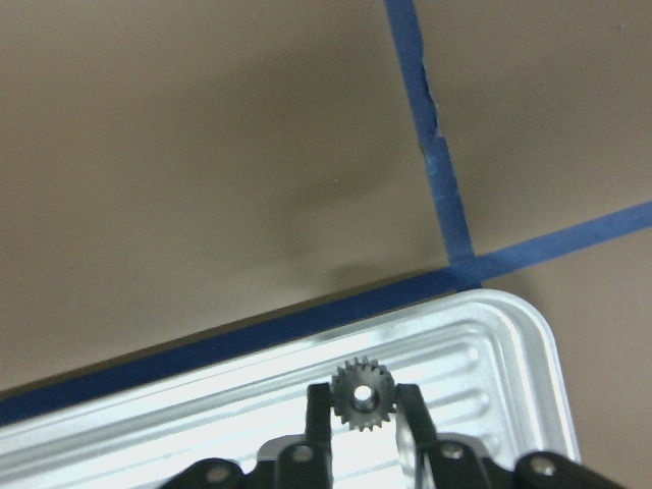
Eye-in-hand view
(1) So how far away from us is the spot at (x=504, y=235) in this picture? Answer in inches.
Solution: Roughly 7.1 inches
(2) depth from camera for the spot at (x=73, y=172)
Answer in inches.
Solution: Roughly 6.8 inches
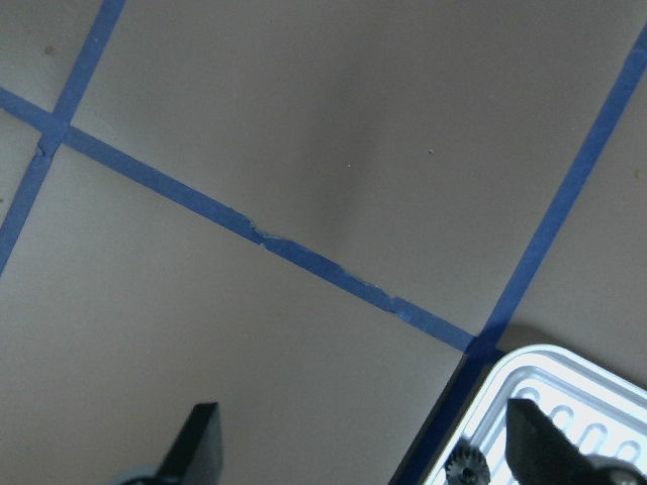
(3) So how far away from us is the spot at (x=464, y=126) in this picture? Answer in inches.
Solution: Roughly 9.0 inches
(4) depth from camera for the spot at (x=442, y=102)
Answer in inches.
Solution: Roughly 9.0 inches
